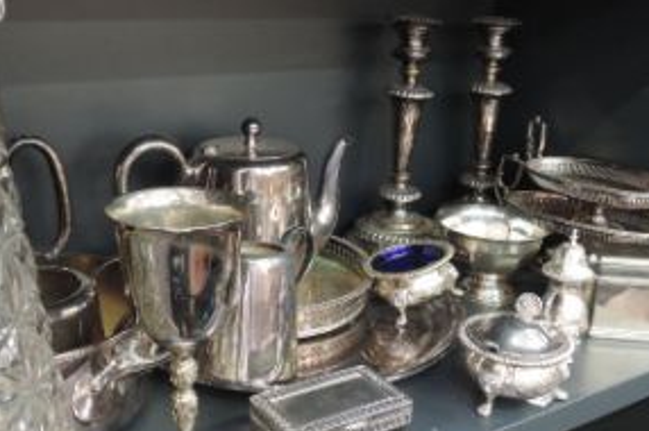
<question>Give me the range from the camera to the silver plated teapot at <255, 182>.</question>
<answer>~62.7 cm</answer>
<question>Give me the range from the camera to the silver candlestick at <402, 146>.</question>
<answer>~78.2 cm</answer>
<question>Give me the range from the camera to the silver trophy cup.</question>
<answer>~48.6 cm</answer>
